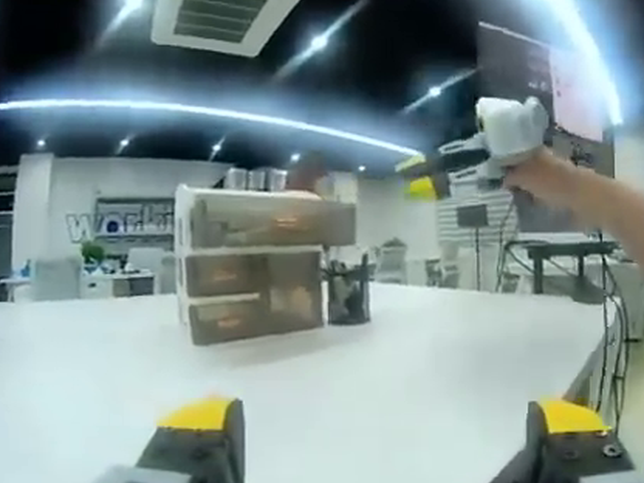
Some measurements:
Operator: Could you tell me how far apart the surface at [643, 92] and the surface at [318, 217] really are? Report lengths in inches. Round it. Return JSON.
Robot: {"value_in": 175}
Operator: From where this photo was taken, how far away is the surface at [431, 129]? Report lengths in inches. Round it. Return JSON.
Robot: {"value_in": 172}
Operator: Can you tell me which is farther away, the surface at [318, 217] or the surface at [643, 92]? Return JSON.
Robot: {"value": "surface at [643, 92]"}
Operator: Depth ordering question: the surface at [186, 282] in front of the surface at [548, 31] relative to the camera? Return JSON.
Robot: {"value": true}
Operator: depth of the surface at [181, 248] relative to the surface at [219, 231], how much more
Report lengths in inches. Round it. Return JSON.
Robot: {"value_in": 3}
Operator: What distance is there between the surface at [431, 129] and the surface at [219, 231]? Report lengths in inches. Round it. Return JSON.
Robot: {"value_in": 181}
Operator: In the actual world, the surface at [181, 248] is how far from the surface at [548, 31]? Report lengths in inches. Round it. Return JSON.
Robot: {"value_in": 124}
